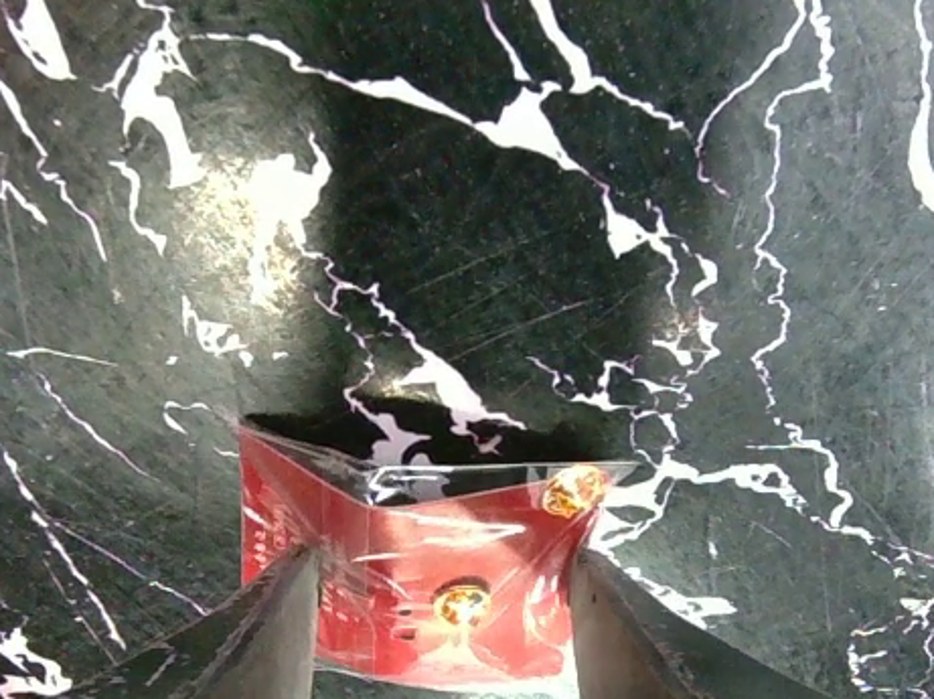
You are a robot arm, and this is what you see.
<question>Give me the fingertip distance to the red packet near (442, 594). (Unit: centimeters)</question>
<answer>Estimated at 0.5 cm.</answer>
